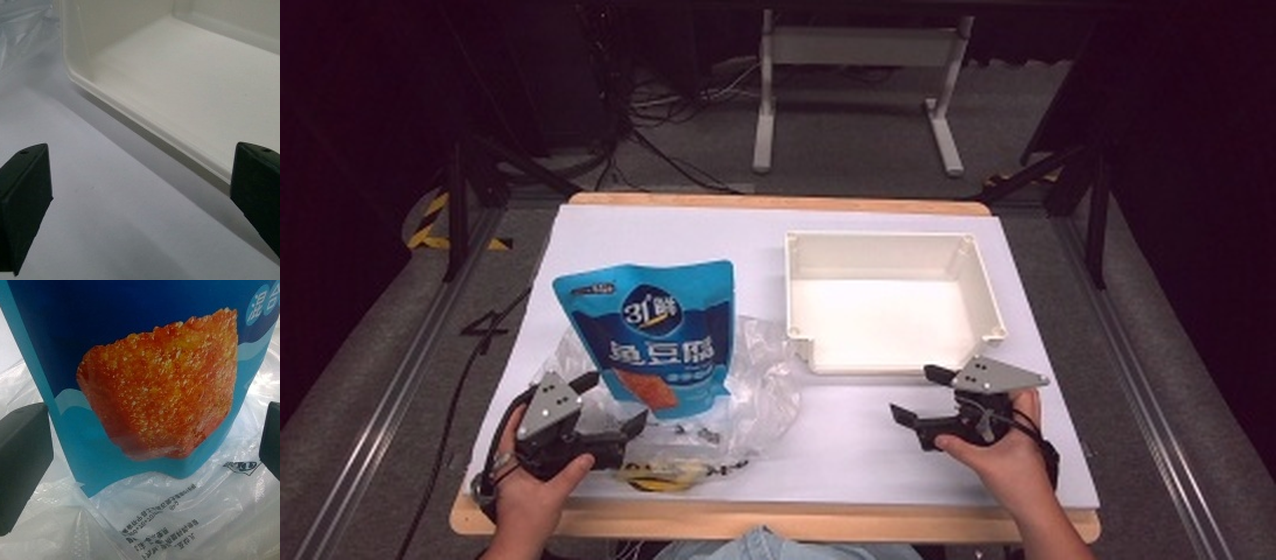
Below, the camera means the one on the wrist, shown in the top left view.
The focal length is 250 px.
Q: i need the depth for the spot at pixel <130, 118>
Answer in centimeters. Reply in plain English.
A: The spot at pixel <130, 118> lies at roughly 19.9 centimeters from the camera.
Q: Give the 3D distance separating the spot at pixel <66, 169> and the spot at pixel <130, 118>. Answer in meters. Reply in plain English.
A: The Euclidean distance from the spot at pixel <66, 169> to the spot at pixel <130, 118> measures 0.064 meters.
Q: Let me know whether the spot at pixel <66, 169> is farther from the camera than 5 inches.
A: yes
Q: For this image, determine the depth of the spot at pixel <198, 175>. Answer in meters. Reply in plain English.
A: The range from the camera to the spot at pixel <198, 175> is 0.169 meters.
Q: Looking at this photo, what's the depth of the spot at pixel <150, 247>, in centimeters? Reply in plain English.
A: The distance between the lens and the spot at pixel <150, 247> is 13.8 centimeters.
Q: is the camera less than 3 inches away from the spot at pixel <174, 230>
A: no
